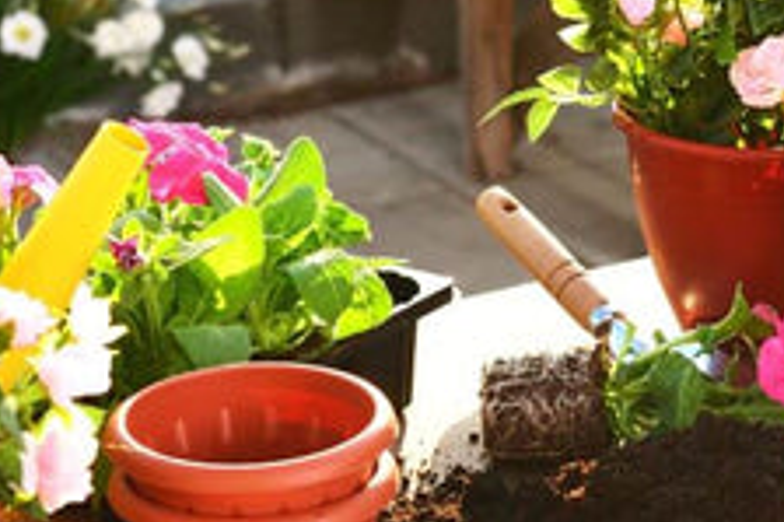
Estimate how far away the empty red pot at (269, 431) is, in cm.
151.4
